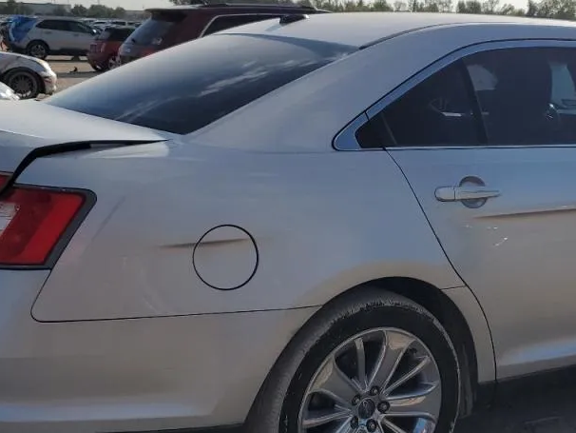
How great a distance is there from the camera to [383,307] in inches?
127

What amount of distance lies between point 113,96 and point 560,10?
7095 centimetres

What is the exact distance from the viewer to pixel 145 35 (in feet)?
46.2

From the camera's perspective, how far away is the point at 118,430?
2902mm

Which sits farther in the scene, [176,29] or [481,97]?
[176,29]

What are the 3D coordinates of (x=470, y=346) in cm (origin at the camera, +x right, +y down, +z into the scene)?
(66, 47, 352)

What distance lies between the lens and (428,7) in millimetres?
49929

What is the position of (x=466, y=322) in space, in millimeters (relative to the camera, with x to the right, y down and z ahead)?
(629, 373, 3470)

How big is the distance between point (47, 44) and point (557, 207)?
39.1m

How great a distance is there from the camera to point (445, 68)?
11.8 ft

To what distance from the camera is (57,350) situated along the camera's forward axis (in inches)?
110

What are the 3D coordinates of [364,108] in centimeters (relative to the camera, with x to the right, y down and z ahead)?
(26, -36, 335)

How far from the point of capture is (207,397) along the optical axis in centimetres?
297

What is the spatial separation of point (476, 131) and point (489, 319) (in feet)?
2.24

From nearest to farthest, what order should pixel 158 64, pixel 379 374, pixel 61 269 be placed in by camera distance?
1. pixel 61 269
2. pixel 379 374
3. pixel 158 64

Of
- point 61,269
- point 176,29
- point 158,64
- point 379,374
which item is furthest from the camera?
point 176,29

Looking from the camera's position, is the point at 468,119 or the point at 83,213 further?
the point at 468,119

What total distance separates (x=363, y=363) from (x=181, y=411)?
64cm

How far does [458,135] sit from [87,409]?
5.20 ft

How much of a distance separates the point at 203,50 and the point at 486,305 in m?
1.50

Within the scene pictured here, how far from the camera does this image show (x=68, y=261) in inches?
110

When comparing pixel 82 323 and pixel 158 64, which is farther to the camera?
pixel 158 64

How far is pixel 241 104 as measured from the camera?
10.8ft
